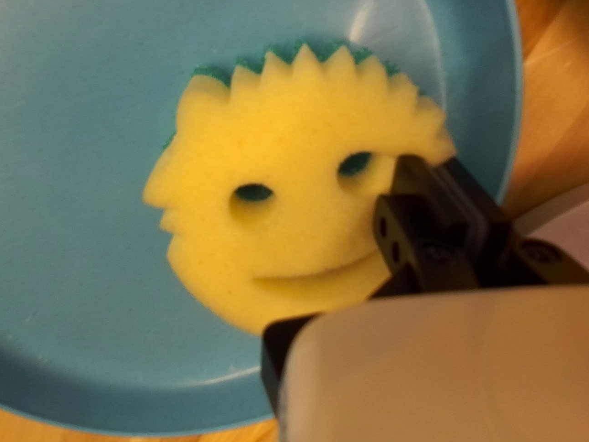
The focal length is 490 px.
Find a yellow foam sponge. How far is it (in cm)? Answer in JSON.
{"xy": [271, 175], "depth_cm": 15.2}
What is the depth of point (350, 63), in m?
0.140
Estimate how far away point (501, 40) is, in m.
0.157
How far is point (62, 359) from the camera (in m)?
0.224
